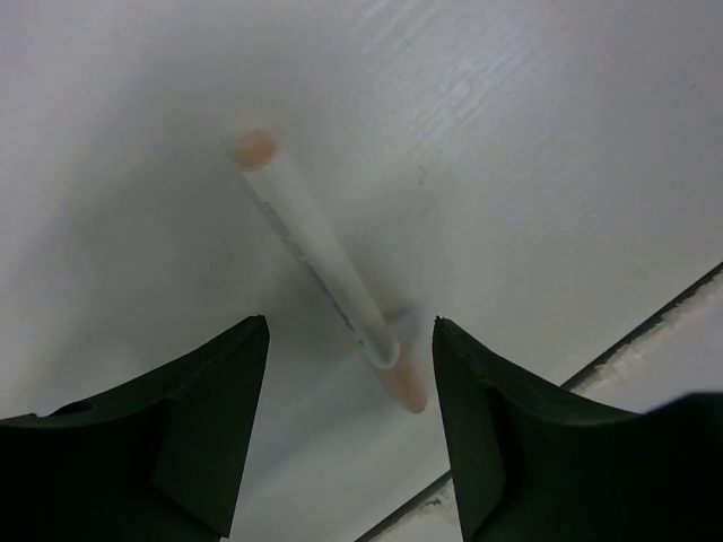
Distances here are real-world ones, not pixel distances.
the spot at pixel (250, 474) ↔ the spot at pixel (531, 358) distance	132 mm
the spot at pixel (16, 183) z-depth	117 mm
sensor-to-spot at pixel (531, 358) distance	191 mm
